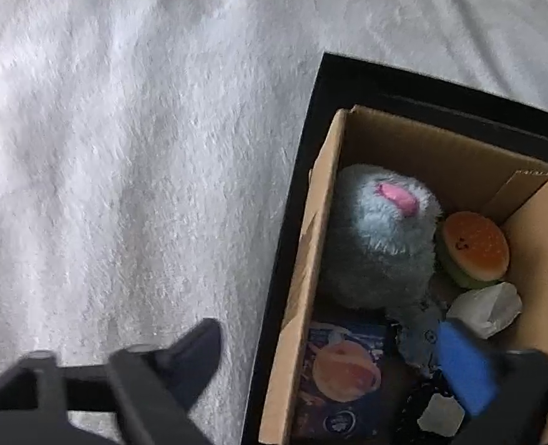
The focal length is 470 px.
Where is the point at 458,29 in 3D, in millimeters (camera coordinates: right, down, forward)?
(198, -213, 448)

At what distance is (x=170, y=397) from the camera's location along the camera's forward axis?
82 millimetres

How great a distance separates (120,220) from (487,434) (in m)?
0.294

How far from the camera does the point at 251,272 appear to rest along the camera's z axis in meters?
0.307

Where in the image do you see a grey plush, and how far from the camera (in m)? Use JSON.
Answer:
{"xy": [379, 237], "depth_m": 0.222}

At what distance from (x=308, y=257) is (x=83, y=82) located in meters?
0.282

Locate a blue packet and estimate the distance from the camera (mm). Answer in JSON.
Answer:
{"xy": [347, 374], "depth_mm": 247}

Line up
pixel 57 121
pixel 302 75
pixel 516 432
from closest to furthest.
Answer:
1. pixel 516 432
2. pixel 57 121
3. pixel 302 75

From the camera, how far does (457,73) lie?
419 millimetres

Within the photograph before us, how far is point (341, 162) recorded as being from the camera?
285 mm

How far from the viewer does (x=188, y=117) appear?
36.9 centimetres

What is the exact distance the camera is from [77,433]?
0.066m

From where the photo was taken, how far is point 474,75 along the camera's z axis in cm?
42.0

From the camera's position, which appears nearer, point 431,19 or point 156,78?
point 156,78

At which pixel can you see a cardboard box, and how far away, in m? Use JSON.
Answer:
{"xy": [541, 250], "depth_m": 0.251}

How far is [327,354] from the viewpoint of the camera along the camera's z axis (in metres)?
0.251

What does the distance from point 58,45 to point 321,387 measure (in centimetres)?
38.9

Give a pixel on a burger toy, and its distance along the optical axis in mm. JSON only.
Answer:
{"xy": [475, 247], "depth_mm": 283}

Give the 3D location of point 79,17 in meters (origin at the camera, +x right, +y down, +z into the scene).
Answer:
(-0.208, -0.209, 0.419)

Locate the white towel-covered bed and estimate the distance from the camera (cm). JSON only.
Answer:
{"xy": [57, 144], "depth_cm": 34.6}

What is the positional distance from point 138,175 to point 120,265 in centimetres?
7.3

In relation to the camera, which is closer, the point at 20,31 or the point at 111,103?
the point at 111,103
